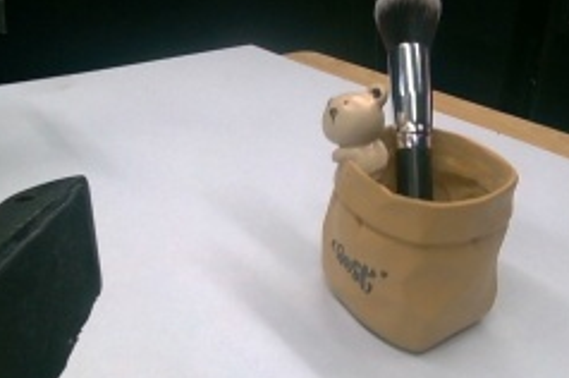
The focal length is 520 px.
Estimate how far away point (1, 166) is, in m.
0.39
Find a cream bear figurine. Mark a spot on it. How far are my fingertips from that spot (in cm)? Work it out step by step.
Where the fingertips would meet: pixel (343, 188), depth: about 11.2 cm
Cream bear figurine: pixel (355, 108), depth: about 21.9 cm
Ahead = object depth - fingertip depth = 21.9 - 11.2 = 10.7 cm
Right of the fingertips: about 1.3 cm
Down from the fingertips: about -2.7 cm
Total distance = sqrt(ahead^2 + right^2 + down^2) = sqrt(10.7^2 + 1.3^2 + (-2.7)^2) = 11.1 cm
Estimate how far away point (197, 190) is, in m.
0.36
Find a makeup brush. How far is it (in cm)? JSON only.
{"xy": [407, 5], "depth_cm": 24.8}
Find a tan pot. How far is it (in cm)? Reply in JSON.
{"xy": [410, 250], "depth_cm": 20.4}
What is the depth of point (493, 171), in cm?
23.0
